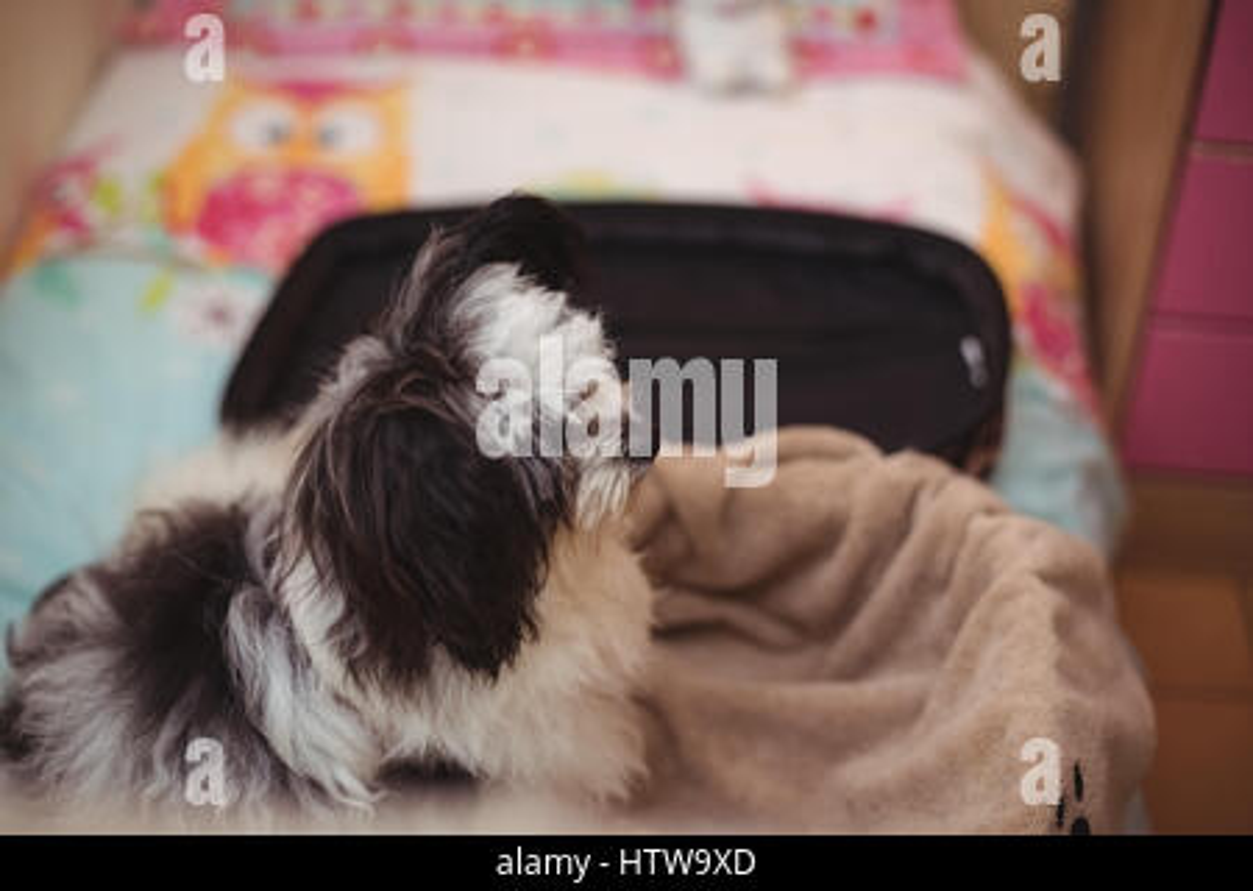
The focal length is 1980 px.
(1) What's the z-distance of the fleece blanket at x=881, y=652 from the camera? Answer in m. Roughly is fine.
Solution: Somewhere near 1.21 m.
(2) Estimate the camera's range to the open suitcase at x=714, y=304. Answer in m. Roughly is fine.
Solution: The depth is 1.49 m.
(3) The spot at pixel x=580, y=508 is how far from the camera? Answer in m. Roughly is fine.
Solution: The depth is 0.97 m.
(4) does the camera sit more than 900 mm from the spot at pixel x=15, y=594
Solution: yep
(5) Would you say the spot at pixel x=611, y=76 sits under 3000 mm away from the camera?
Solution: yep
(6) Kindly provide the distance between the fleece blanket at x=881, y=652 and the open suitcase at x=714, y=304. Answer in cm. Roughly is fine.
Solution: Close to 38 cm.
